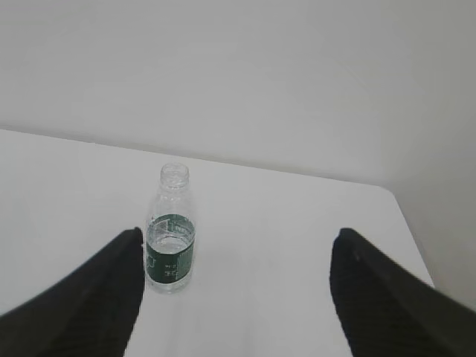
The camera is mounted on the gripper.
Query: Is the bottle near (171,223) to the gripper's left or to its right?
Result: left
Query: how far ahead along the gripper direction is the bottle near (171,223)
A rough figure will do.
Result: 10 in
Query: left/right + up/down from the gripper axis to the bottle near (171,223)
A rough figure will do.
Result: 3 in to the left / 6 in down
